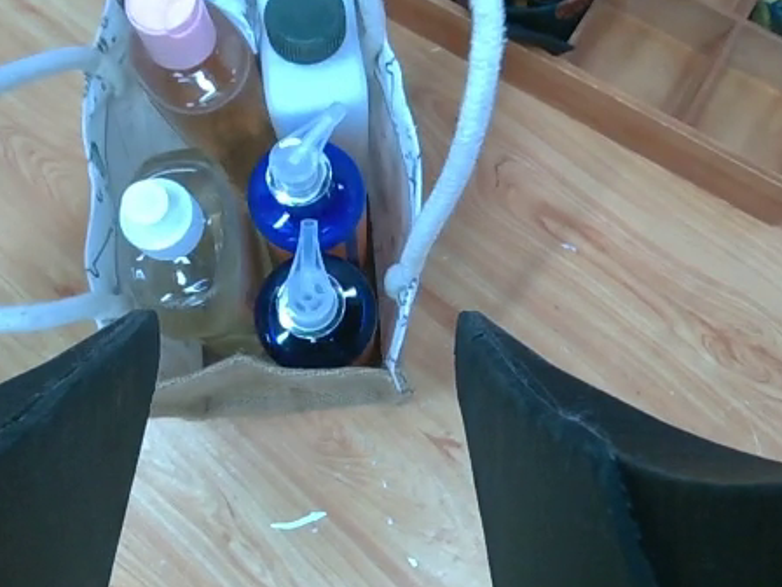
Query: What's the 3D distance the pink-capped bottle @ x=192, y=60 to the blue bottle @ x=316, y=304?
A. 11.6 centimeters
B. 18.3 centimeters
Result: A
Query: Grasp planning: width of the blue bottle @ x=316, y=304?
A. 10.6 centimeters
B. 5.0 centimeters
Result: B
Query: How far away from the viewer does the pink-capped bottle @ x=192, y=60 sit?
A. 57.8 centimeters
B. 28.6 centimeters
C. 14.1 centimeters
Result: B
